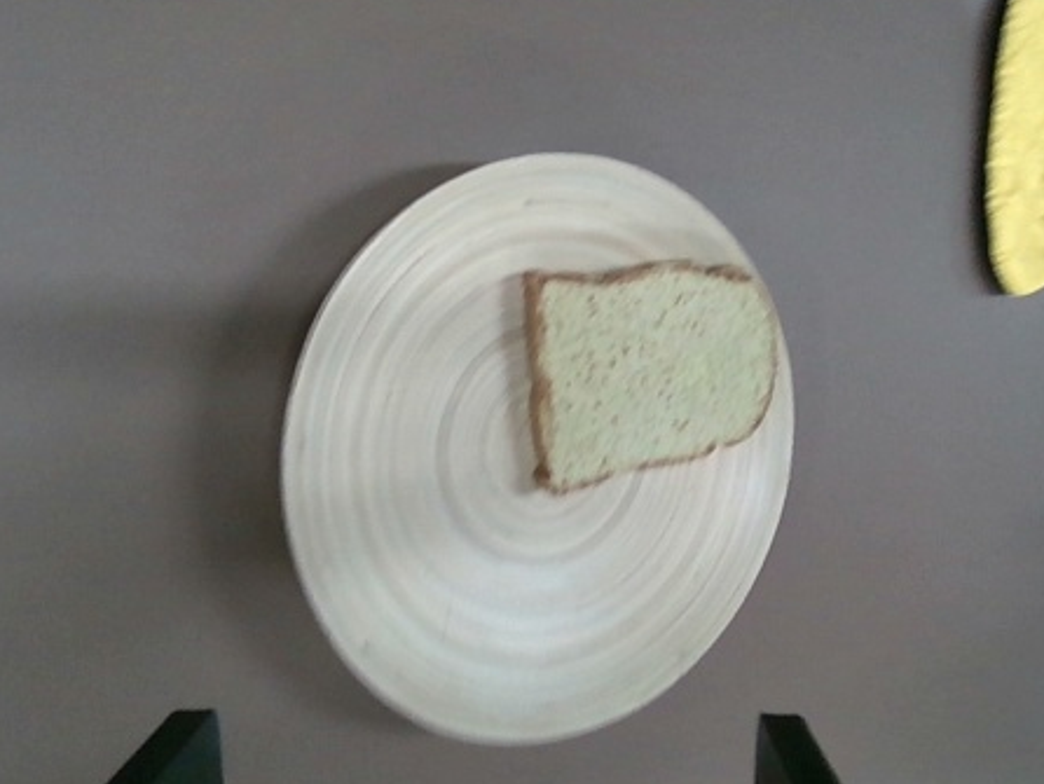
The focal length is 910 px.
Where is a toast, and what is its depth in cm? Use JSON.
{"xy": [647, 373], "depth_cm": 48.6}
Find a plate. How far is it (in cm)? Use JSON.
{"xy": [448, 555], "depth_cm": 46.2}
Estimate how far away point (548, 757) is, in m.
0.538
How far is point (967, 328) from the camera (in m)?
0.685
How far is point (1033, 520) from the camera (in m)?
0.763
